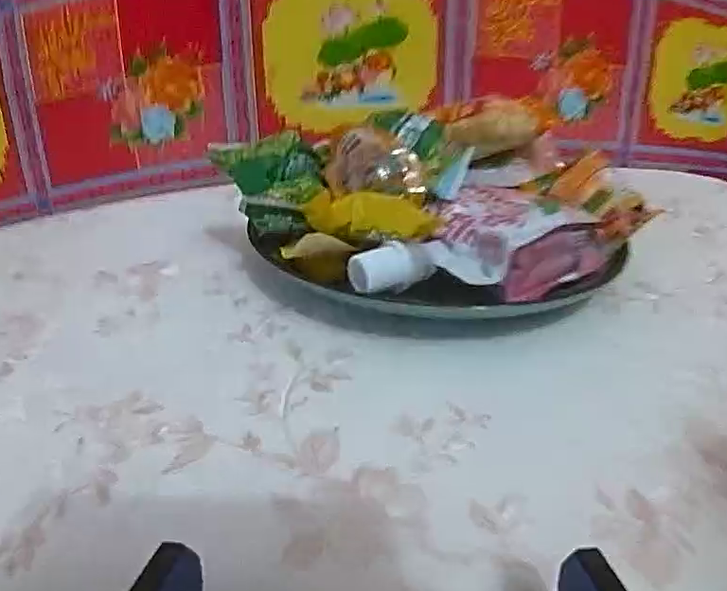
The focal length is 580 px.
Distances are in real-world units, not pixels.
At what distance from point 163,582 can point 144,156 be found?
33.4 cm

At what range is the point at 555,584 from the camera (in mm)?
120

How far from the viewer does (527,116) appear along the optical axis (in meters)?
0.258

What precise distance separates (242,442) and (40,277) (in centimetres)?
17.9

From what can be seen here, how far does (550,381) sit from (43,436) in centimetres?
17.4

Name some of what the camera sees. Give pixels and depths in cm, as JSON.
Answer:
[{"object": "dark plate", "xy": [477, 308], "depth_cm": 19.2}, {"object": "snacks", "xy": [430, 199], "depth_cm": 22.8}]

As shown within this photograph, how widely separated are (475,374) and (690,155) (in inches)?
15.22

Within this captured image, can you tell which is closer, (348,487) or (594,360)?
(348,487)

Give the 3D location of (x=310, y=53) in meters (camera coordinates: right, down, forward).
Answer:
(-0.035, -0.161, 0.358)

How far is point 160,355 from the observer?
0.206m

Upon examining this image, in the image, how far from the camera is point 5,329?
22.9 centimetres

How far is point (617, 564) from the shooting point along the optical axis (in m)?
0.124

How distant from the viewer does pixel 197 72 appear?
349 mm

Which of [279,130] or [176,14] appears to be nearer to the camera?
[176,14]

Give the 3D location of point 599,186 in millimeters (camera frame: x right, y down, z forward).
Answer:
(104, -52, 241)

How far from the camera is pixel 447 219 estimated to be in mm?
216

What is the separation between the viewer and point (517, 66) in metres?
0.385

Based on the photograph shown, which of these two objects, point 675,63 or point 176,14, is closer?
point 176,14
